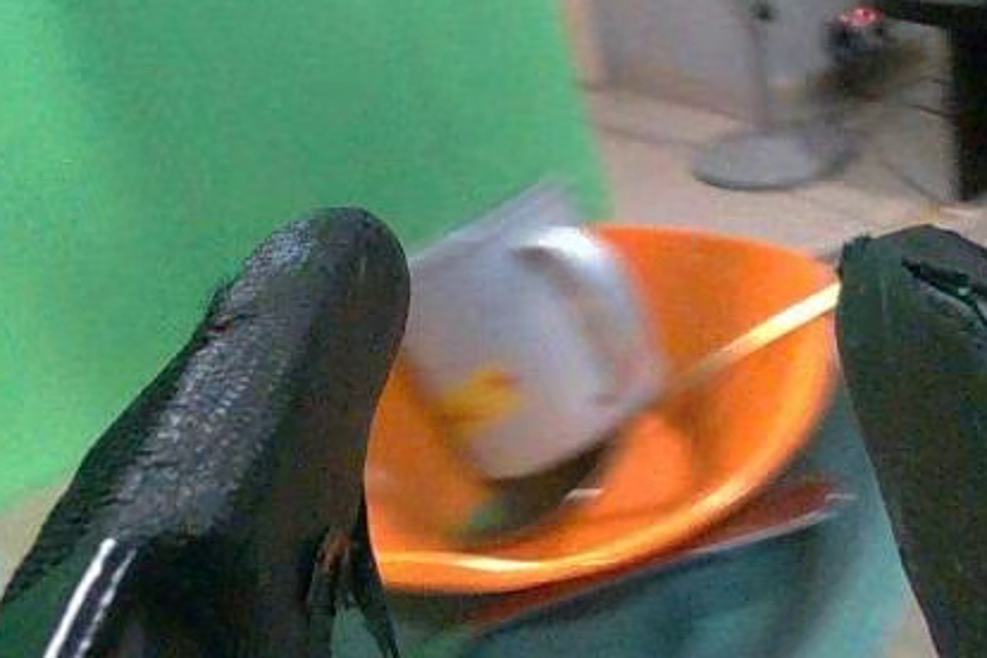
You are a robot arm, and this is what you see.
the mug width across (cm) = 7
